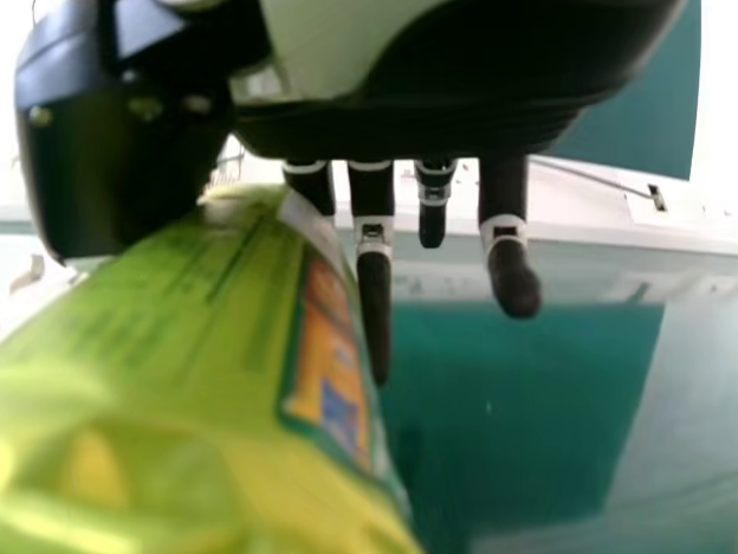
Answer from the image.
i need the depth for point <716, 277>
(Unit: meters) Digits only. 0.438
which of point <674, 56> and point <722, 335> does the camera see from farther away point <674, 56>
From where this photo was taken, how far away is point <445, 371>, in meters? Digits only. 0.292
